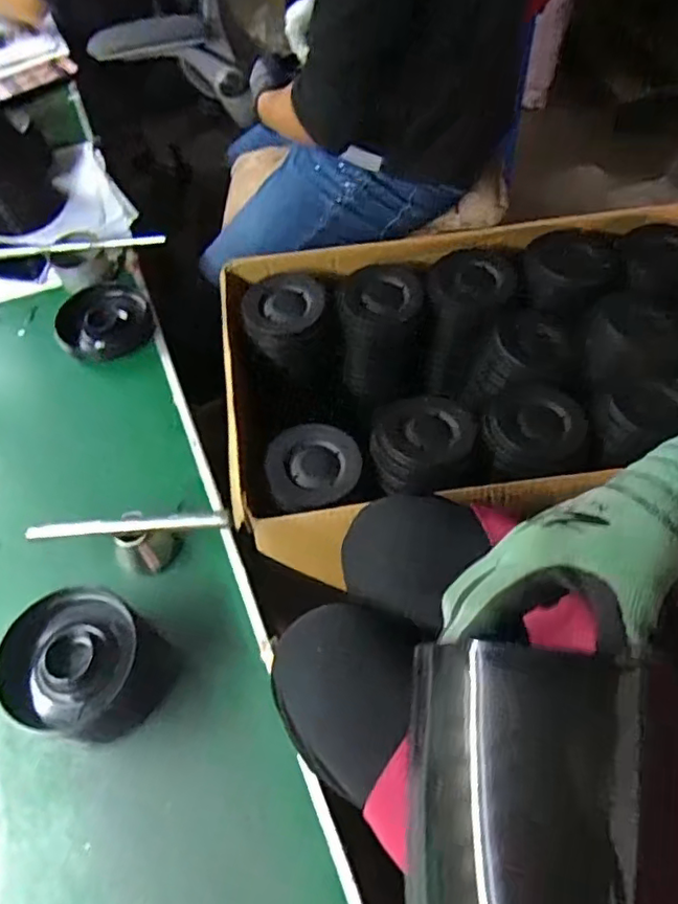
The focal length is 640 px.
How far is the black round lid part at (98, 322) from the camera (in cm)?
84.5
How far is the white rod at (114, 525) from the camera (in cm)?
63.3
